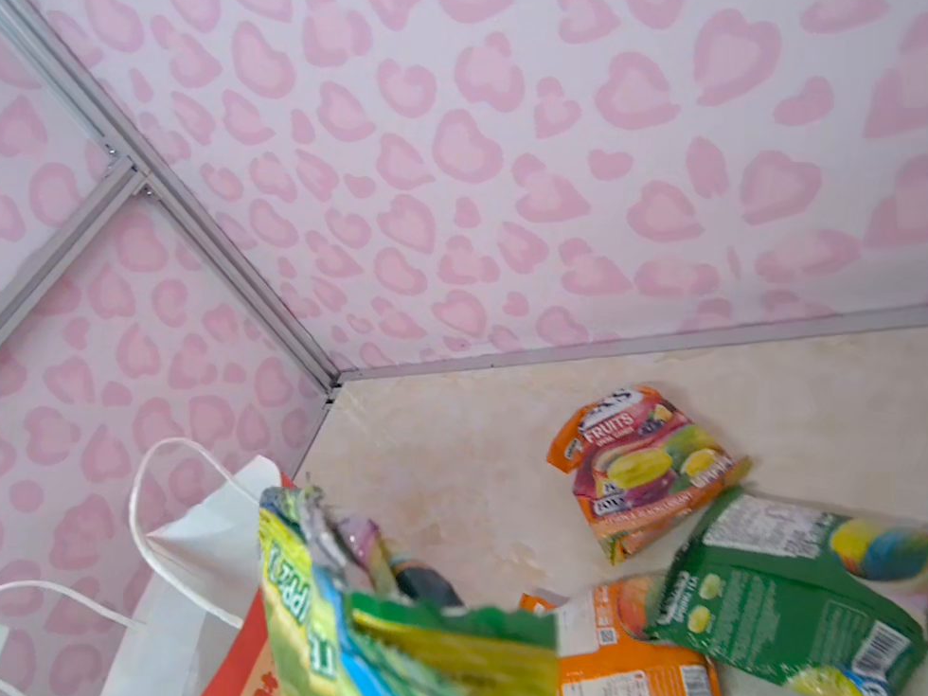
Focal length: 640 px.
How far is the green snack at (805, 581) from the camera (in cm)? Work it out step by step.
True span ≈ 12.1 cm
Opposite edges: (768, 679), (833, 510)
Apparent span = √((833 - 768)² + (679 - 510)²) = 181 px
Depth = focal length · true span / apparent span = 640 · 12.1 / 181 = 42.8 cm
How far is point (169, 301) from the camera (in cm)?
85.2
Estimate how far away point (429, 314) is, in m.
0.819
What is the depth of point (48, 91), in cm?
74.5
